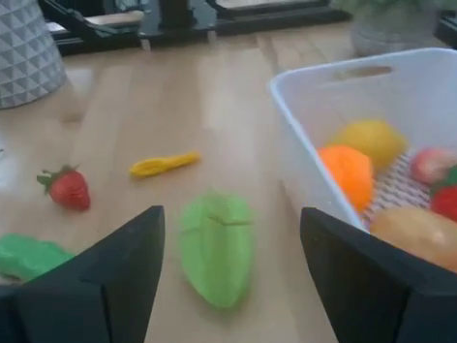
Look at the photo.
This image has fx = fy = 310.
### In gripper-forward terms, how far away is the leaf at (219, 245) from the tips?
7.0 centimeters.

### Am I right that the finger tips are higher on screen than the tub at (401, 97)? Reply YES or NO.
NO.

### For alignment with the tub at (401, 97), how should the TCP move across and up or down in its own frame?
14.9 centimeters to the right, then 2.3 centimeters up.

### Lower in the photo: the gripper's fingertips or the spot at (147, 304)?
The spot at (147, 304).

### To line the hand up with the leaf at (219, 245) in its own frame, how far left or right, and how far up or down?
0.3 centimeters to the left, then 5.5 centimeters down.

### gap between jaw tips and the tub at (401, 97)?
22.4 centimeters.

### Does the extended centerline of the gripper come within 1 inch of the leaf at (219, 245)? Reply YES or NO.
NO.

